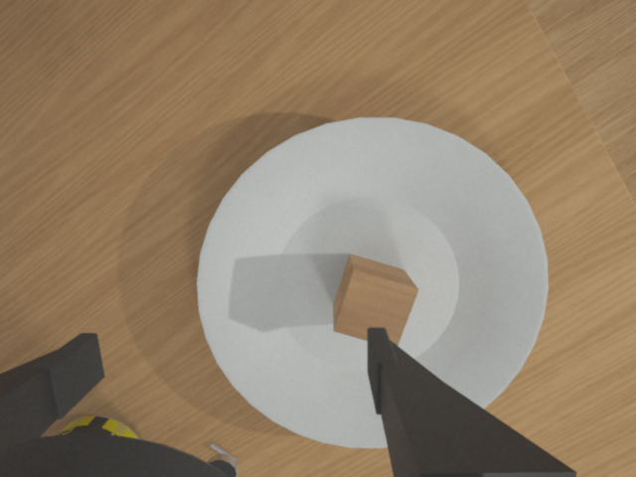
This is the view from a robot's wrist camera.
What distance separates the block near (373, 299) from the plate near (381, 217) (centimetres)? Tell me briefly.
Roughly 5.5 cm in a straight line.
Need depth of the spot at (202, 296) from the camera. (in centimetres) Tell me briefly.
Estimated at 21.1 cm.
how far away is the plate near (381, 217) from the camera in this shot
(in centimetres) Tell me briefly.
Depth: 21.6 cm.
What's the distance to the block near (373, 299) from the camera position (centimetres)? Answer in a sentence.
The camera is 18.9 cm from the block near (373, 299).
